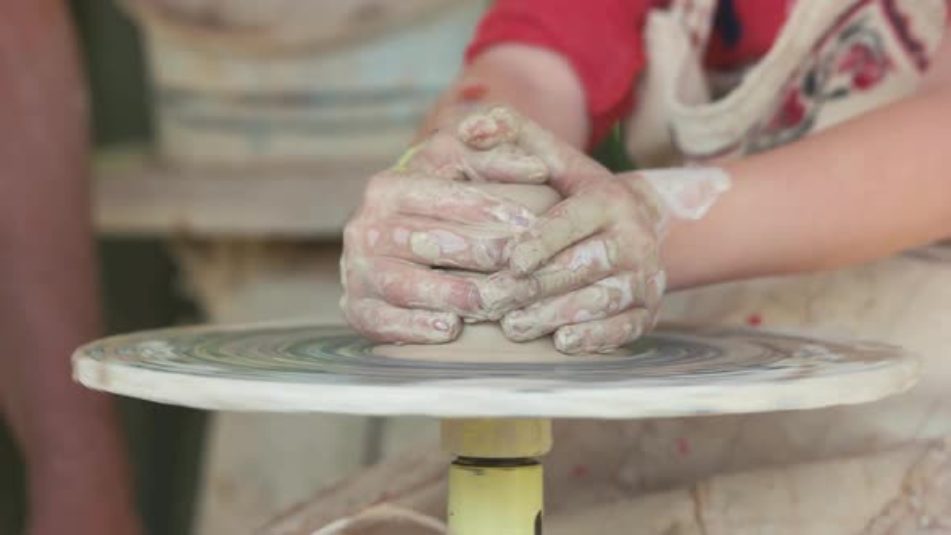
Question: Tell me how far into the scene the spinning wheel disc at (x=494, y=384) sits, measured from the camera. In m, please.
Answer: Maybe 0.80 m.

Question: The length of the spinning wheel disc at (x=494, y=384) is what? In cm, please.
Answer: My estimate is 32 cm.

